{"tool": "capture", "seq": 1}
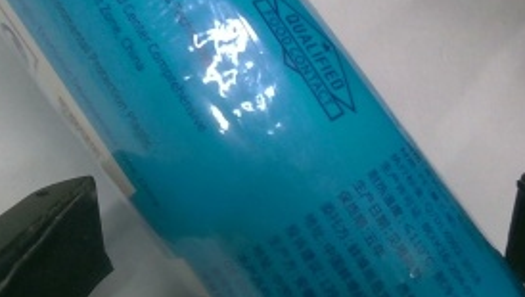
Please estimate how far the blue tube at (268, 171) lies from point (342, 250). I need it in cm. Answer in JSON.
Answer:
{"answer_cm": 1.8}
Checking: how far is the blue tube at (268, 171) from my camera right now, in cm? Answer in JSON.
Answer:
{"answer_cm": 6.8}
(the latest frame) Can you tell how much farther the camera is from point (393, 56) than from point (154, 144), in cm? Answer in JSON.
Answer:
{"answer_cm": 9.5}
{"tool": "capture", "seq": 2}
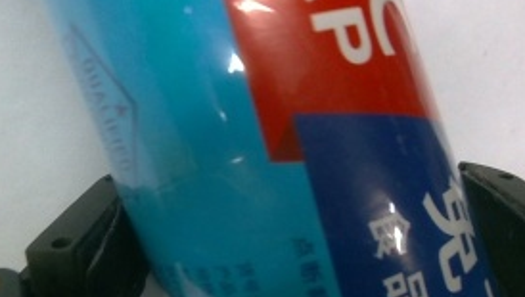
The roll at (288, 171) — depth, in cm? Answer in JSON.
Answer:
{"answer_cm": 5.5}
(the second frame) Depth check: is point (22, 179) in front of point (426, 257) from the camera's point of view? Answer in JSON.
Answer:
{"answer": false}
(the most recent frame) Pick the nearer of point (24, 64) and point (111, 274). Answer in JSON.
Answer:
{"answer": "point (111, 274)"}
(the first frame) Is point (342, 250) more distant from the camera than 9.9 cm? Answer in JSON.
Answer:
{"answer": false}
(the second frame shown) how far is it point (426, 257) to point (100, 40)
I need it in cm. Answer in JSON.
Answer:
{"answer_cm": 5.5}
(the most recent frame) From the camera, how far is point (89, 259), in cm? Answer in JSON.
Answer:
{"answer_cm": 6.5}
